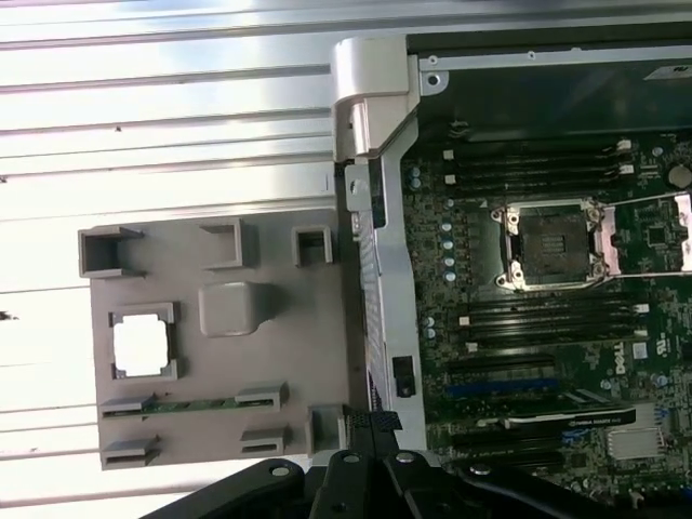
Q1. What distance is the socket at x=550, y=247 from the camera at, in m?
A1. 0.36 meters

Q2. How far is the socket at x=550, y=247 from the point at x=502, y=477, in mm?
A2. 298 millimeters

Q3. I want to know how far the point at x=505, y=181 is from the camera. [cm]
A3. 36 centimeters

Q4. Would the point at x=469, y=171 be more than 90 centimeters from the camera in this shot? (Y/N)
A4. N

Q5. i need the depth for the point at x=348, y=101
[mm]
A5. 217 millimeters

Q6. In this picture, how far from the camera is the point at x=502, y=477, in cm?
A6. 10 centimeters

